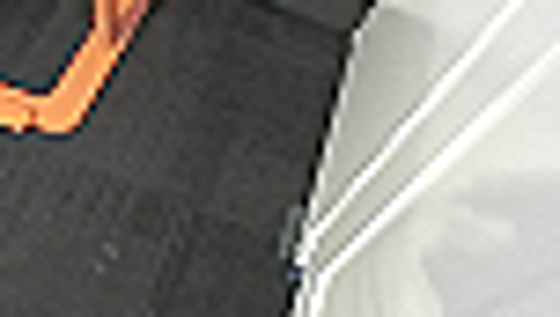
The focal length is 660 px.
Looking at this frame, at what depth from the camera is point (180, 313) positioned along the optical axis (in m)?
0.982

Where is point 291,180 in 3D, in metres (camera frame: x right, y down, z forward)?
(0.018, 0.039, 1.172)

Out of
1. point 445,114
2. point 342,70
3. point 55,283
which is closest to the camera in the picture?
point 445,114

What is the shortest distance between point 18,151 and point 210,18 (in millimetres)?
483

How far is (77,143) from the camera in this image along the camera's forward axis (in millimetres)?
1086

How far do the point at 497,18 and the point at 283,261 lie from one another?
1.807 feet

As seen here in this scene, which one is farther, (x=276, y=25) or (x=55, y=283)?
(x=276, y=25)

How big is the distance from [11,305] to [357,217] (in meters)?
0.504

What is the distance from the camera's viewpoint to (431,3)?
3.064ft

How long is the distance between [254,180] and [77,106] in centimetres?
33.1

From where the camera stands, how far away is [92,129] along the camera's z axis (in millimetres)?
1111

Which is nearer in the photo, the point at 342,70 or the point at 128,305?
the point at 128,305

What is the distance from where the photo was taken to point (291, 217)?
1131mm

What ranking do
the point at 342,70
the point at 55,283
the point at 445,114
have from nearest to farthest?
the point at 445,114
the point at 55,283
the point at 342,70

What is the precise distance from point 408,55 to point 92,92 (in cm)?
54.6

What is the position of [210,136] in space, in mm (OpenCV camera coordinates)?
(-126, -39, 1174)

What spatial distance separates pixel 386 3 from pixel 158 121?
45.9 centimetres

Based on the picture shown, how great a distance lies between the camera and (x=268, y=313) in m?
1.024

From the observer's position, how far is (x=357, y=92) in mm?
1181

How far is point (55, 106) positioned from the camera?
3.613 ft

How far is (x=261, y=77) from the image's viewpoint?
1284 mm

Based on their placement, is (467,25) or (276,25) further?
(276,25)

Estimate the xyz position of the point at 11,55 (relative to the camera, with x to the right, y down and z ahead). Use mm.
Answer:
(-472, -181, 1128)
